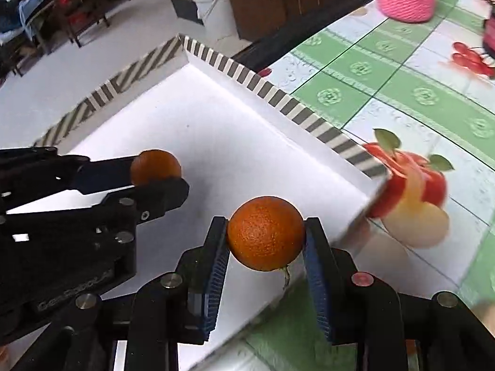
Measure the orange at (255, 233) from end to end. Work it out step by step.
Physical size ≈ 2.9 cm
Edge pixels: (227, 233), (304, 233)
Apparent size = 304 − 227 = 77 px
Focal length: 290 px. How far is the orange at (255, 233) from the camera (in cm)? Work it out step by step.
Distance = focal length × physical size ÷ apparent size = 290 × 2.9 ÷ 77 = 10.9 cm
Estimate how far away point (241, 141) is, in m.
0.22
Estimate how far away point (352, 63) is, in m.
0.27
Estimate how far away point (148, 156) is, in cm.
16.0
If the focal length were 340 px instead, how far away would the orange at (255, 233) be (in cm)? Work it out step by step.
Distance = focal length × physical size ÷ apparent size = 340 × 2.9 ÷ 77 = 12.8 cm
